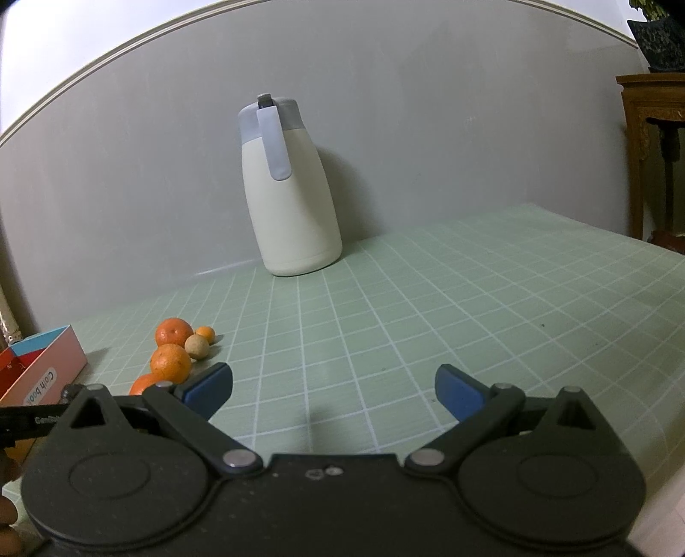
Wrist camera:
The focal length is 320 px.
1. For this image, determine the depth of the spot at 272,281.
49.1 centimeters
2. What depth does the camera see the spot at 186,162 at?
53.2 centimeters
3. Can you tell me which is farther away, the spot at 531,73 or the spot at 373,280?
The spot at 531,73
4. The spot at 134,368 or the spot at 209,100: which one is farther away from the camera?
The spot at 209,100
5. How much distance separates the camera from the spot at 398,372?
22.8 centimeters
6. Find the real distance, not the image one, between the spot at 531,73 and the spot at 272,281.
75.2 centimeters
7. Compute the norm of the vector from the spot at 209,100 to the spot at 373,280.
46.3 centimeters
